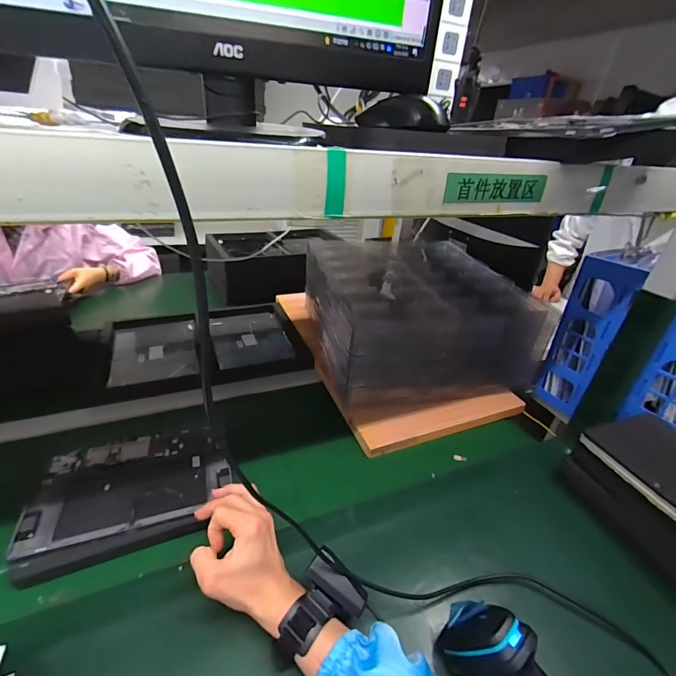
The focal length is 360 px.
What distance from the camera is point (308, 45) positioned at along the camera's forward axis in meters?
0.35

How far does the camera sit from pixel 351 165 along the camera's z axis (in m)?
0.28

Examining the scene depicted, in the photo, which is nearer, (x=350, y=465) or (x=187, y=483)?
(x=187, y=483)

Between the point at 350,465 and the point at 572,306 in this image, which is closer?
the point at 350,465

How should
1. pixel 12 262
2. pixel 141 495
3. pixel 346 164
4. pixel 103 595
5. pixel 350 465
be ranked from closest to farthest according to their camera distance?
pixel 346 164 → pixel 103 595 → pixel 141 495 → pixel 350 465 → pixel 12 262

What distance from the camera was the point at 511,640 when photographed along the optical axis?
0.33 m

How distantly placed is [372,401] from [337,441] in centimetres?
10.0

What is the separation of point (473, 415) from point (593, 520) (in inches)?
8.71

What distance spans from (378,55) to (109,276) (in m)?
1.03

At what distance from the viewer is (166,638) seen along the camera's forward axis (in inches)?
14.92

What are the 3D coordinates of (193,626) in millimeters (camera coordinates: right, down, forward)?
(-155, 310, 386)

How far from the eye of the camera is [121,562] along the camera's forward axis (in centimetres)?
43.7

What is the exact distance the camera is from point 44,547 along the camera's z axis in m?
0.43

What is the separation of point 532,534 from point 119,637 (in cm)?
52.4

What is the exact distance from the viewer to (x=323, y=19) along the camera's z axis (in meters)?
0.35

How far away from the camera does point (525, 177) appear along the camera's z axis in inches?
13.81

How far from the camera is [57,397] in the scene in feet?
2.39

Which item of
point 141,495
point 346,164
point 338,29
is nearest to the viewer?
point 346,164

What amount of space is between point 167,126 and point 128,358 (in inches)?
21.25

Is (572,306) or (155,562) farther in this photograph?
(572,306)

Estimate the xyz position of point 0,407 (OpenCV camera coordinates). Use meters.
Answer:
(-0.636, 0.132, 0.680)

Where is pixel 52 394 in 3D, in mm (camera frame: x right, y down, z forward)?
(-576, 114, 726)

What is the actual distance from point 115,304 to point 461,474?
1.13m
